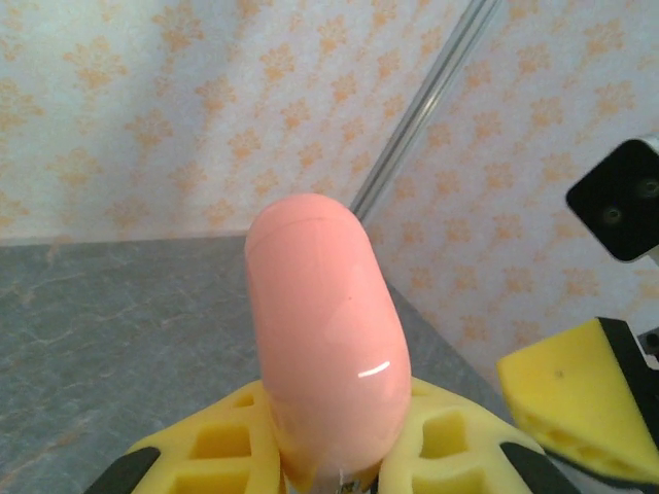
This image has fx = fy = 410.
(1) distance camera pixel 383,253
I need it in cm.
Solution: 88.3 cm.
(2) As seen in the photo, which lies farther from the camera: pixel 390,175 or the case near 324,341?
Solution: Pixel 390,175.
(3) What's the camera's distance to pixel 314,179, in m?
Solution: 0.758 m.
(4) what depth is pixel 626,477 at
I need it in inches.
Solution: 5.5 in.
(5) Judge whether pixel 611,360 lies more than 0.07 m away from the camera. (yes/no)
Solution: Yes.
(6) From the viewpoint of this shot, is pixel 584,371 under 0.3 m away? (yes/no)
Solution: Yes.
